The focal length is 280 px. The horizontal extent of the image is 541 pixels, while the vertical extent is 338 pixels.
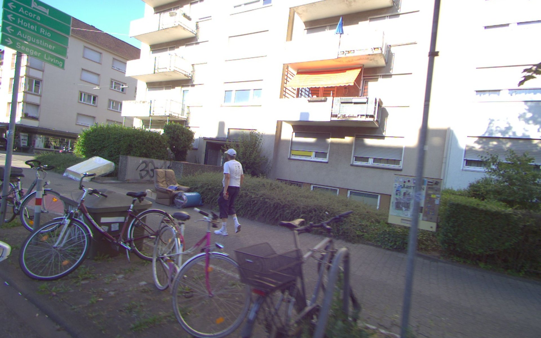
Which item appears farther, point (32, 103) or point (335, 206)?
point (32, 103)

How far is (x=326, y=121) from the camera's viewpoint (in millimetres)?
12784

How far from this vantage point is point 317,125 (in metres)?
14.2

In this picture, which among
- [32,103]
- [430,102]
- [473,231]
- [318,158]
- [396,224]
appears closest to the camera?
[430,102]

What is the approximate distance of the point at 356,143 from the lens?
13653mm

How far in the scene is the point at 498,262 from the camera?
5128mm

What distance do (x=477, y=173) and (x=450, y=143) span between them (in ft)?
4.88

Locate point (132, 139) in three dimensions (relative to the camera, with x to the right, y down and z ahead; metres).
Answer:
(-7.21, -1.85, 14.42)

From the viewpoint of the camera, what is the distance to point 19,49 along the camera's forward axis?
15.8 feet

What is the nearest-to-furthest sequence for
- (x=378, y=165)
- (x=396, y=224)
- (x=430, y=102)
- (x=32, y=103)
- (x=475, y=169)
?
1. (x=430, y=102)
2. (x=396, y=224)
3. (x=475, y=169)
4. (x=378, y=165)
5. (x=32, y=103)

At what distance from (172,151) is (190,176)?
8.14m

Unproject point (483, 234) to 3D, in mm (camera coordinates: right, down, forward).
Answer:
(3789, 1000, 4966)

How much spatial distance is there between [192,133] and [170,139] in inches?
51.0

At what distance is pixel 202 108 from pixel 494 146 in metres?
15.4

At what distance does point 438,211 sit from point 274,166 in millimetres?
10667

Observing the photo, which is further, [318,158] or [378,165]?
[318,158]

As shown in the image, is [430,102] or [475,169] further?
[475,169]

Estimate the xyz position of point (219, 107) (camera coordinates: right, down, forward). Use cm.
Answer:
(-330, -418, 1748)

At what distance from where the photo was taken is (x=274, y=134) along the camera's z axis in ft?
50.5

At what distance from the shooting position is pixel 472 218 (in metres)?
5.05

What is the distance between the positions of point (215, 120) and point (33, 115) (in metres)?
28.1

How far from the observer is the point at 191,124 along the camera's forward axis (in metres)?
18.7

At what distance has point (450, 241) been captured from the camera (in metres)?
5.24
